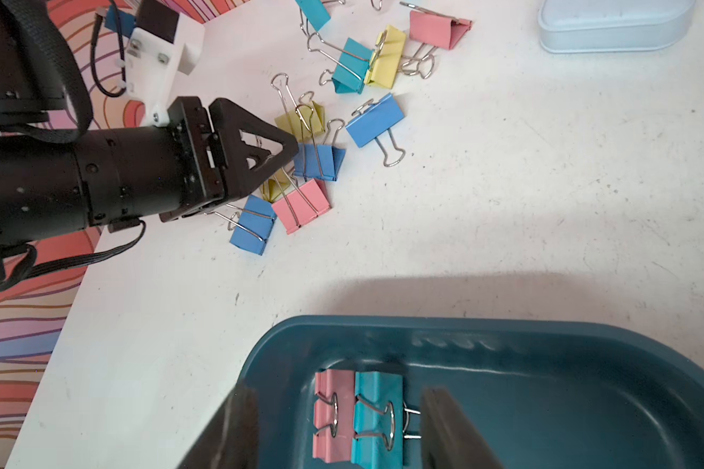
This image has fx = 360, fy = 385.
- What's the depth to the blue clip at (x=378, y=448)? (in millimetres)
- 215 millimetres.
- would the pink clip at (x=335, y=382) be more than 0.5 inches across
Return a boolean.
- True
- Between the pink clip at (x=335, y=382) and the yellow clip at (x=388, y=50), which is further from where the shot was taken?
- The yellow clip.
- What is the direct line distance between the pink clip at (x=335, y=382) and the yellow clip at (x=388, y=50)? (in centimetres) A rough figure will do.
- 28 centimetres.
